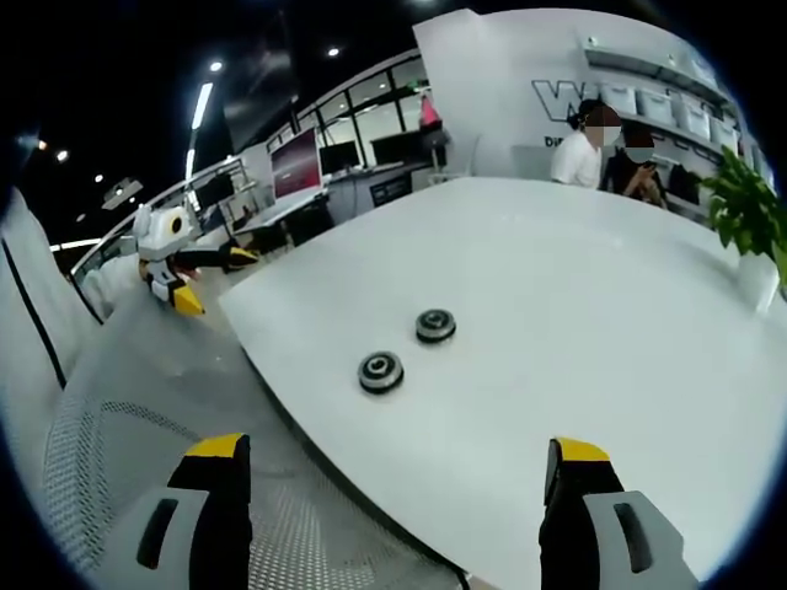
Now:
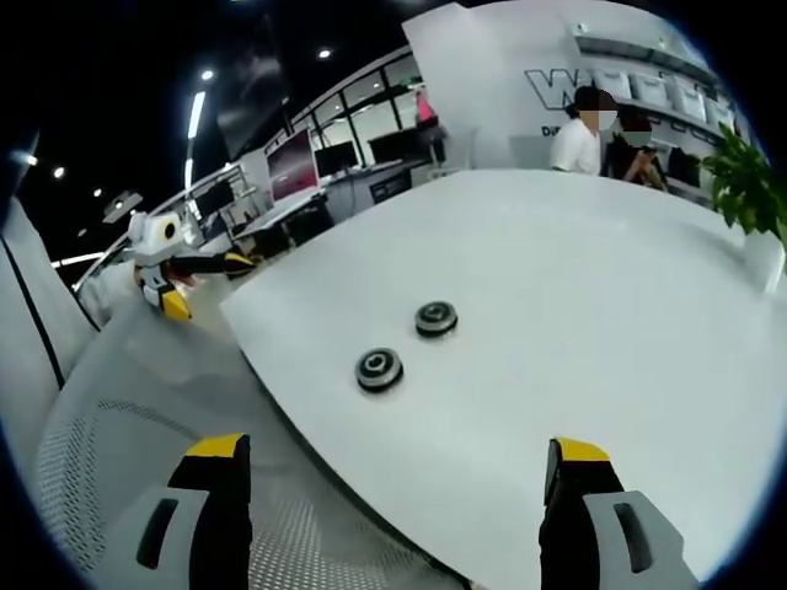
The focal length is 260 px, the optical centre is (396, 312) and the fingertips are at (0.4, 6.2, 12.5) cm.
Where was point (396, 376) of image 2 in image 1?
[397, 379]
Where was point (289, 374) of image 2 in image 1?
[291, 372]
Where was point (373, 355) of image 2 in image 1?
[375, 358]
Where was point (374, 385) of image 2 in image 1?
[376, 387]
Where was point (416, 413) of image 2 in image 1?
[415, 415]
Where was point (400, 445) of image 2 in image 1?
[400, 445]
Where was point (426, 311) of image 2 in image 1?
[426, 318]
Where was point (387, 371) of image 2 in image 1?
[389, 374]
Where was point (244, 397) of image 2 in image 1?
[244, 394]
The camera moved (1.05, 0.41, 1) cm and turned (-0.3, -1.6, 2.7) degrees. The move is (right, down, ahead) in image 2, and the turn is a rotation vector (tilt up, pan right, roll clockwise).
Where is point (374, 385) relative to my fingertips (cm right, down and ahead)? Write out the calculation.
Match in image 1: (376, 387)
Lens distortion: small
With the camera's turn undone = (376, 387) rotated by (0.3, 1.6, -2.7) degrees = (387, 386)
Parallax in x = 387 - 374 = 13 px
Pixels from centre = 387 - 396 = -9 px
Depth = (focal length * move right - pixels from centre * move ahead) / parallax = (260 * 1.05 - (-9) * 1) / 13 = (273 - (-9)) / 13 = 282 / 13 = 21.7 cm
Right of the camera = (x - centre x) * depth / focal length = (374 - 396) * 21.7 / 260 = -1.8 cm
Down from the camera = (y - centre y) * depth / focal length = (385 - 312) * 21.7 / 260 = 6.1 cm
Offset = (right, down, depth) - fingertips = (-1.8, 6.1, 21.7) - (0.4, 6.2, 12.5) = (-2.2, -0.1, 9.2) cm
Between the fingers? no
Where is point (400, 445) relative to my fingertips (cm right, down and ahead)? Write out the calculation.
Match in image 1: (400, 445)
Lens distortion: too large to triangulate
Depth by eye: about 17.6 cm
Right of the camera: about 0.3 cm
Down from the camera: about 9.9 cm
Offset = (right, down, depth) - fingertips = (0.3, 9.9, 17.6) - (0.4, 6.2, 12.5) = (-0.1, 3.7, 5.1) cm
Between the fingers? no
